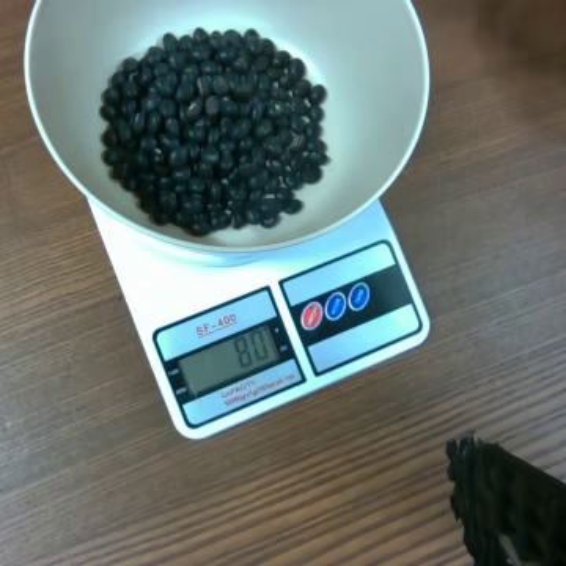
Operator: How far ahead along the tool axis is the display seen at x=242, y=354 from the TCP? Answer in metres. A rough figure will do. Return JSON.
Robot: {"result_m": 0.16}
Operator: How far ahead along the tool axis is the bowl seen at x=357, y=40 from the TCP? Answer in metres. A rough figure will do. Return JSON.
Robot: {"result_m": 0.21}
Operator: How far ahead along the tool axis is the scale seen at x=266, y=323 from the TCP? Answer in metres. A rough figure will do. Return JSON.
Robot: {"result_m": 0.17}
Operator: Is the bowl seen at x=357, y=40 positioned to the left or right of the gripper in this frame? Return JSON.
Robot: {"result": "right"}
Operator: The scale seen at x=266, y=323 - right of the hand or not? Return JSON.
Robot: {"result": true}
